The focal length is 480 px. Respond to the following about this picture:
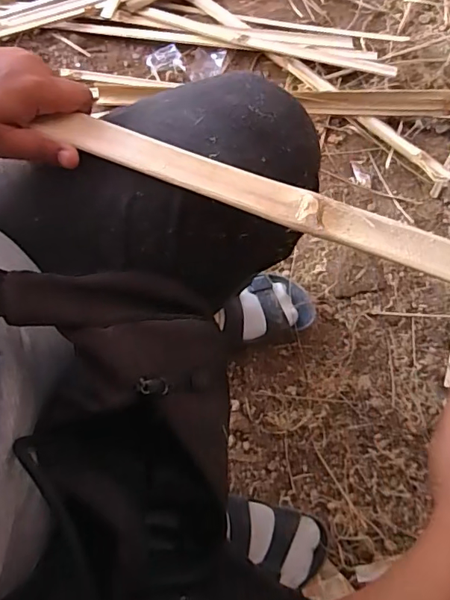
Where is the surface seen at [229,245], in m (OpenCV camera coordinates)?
(0.006, -0.053, 0.402)

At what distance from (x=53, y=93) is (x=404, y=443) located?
66.5cm

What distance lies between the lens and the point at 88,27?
90.0 cm

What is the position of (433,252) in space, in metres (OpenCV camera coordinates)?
(0.147, -0.039, 0.327)

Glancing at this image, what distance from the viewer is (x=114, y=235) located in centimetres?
38.2

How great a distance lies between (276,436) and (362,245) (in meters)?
0.484

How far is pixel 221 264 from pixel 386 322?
1.502 ft

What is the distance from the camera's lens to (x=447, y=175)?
31.07 inches

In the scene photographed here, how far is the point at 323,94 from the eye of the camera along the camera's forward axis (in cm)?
82.2

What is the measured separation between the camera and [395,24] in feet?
3.014

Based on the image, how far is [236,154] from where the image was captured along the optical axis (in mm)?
366

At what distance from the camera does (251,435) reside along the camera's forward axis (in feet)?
2.459

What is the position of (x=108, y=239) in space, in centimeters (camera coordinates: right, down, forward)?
(-8.9, -5.5, 38.2)

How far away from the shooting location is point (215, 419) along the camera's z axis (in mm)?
362

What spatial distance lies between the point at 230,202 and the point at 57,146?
14.5cm

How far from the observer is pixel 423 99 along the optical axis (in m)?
0.799
